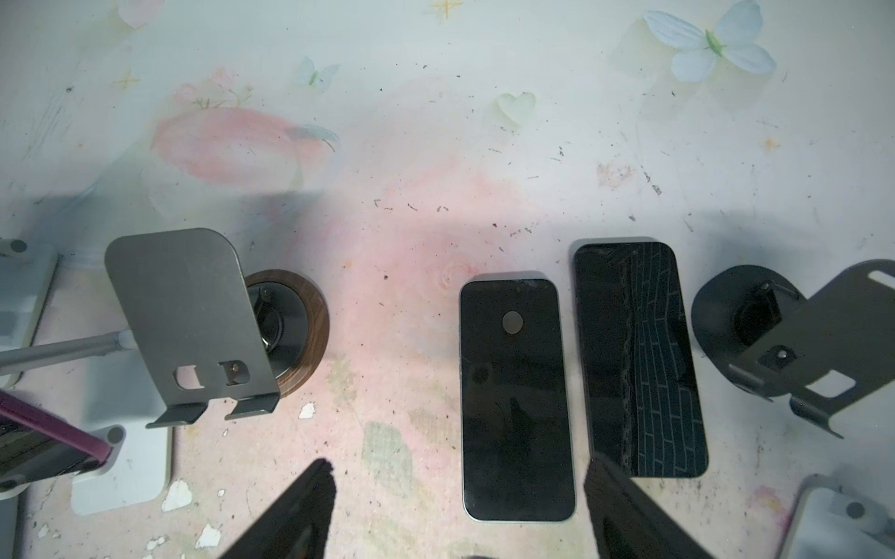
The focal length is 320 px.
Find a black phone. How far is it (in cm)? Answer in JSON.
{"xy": [517, 435], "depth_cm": 20.8}
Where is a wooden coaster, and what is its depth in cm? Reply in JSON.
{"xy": [290, 381], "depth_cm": 22.4}
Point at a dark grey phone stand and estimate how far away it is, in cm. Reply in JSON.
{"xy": [775, 338], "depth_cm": 17.3}
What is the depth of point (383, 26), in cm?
31.7
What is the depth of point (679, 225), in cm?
24.6
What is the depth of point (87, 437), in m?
0.169
